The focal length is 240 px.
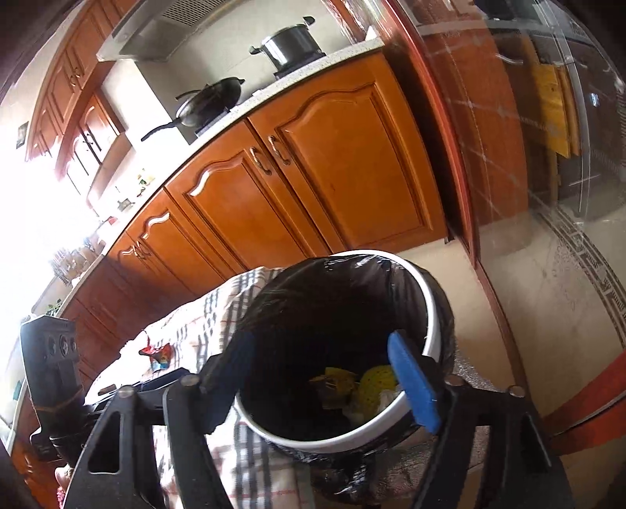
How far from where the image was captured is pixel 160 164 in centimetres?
101.4

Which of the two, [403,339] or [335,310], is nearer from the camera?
[403,339]

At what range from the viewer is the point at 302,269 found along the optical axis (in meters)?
0.278

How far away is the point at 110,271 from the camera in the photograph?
114.5 centimetres

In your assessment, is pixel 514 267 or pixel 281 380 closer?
pixel 281 380

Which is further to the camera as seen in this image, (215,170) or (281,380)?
(215,170)

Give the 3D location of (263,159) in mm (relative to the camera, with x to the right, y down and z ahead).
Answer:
(-173, -347, 702)

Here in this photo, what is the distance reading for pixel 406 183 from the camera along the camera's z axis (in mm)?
715

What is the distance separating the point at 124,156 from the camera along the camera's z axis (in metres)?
1.186

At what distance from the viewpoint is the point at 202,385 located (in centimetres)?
7.1

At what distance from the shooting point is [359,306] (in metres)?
0.283

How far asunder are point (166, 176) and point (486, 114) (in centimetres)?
99.0

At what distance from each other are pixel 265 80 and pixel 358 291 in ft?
3.964

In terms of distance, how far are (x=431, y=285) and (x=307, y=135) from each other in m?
0.632

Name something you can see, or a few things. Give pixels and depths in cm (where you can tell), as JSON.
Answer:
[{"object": "crumpled yellow snack wrapper", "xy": [375, 382], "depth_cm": 26.8}, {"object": "glossy black bag", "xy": [426, 313]}, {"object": "pale tiled floor", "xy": [548, 313]}, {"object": "dark lidded pot", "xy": [289, 40]}, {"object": "black wok", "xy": [211, 100], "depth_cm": 72.6}]

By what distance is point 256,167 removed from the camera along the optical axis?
724mm

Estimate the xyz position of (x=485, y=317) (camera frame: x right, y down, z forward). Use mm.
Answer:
(496, 146, 578)

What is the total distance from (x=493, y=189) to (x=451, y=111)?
212mm
